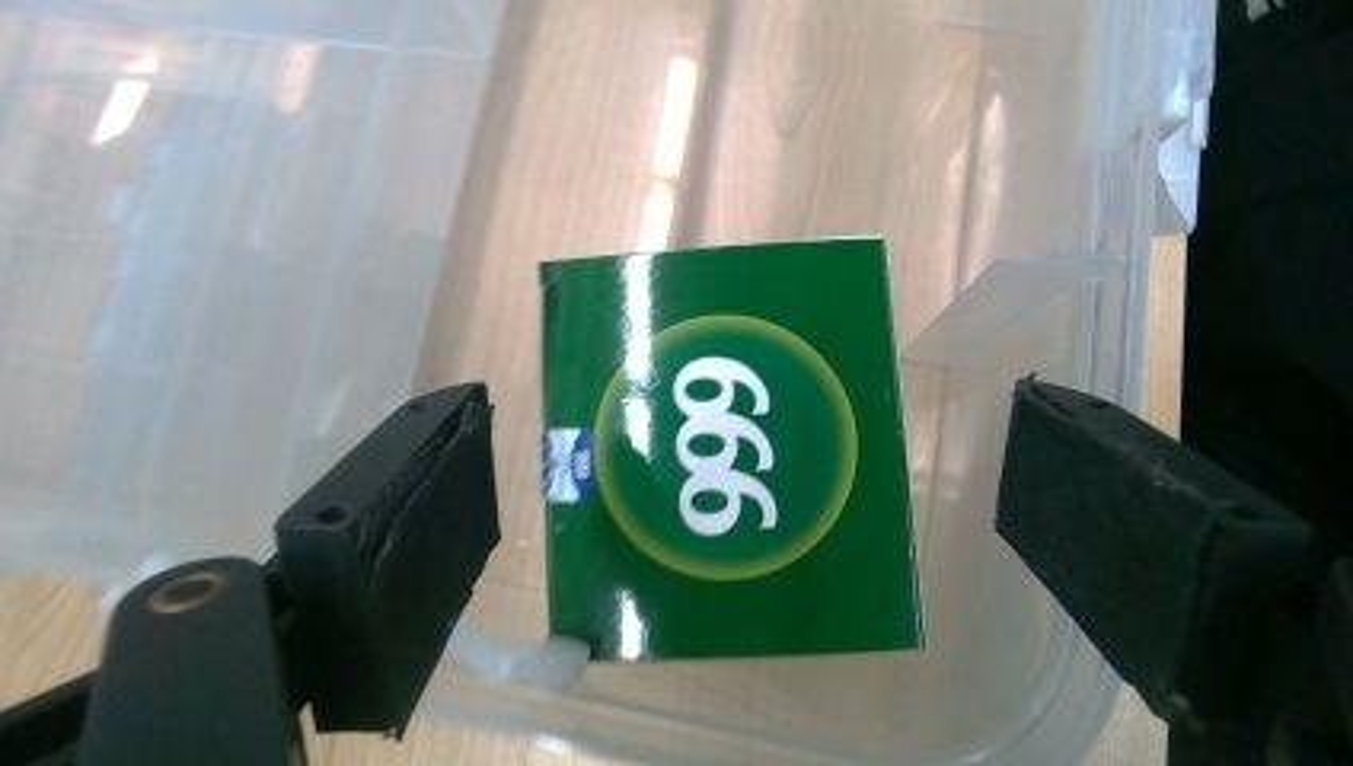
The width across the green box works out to 72 mm.
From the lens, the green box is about 138 mm away.
